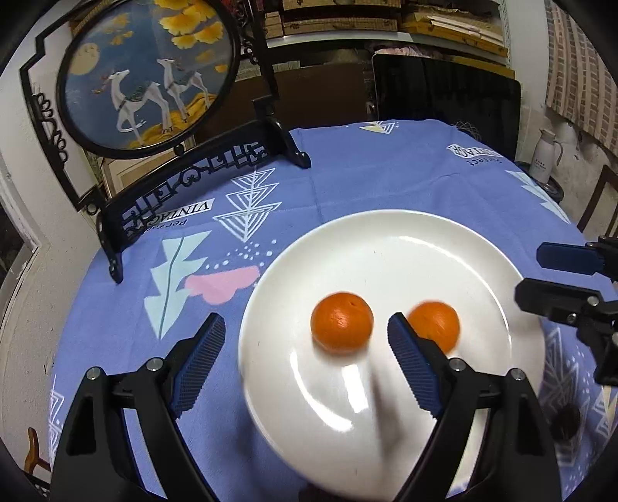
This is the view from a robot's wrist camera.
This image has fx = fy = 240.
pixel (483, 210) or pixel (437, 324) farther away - pixel (483, 210)
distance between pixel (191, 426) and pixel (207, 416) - 0.8 inches
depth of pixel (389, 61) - 28.4 inches
